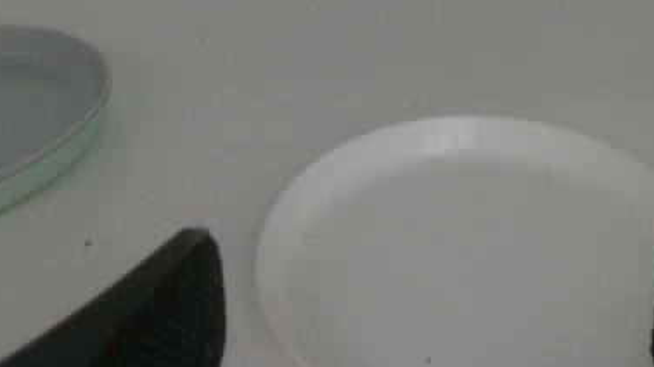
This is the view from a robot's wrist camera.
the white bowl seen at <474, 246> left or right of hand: right
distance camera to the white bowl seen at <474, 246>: 34.4 cm
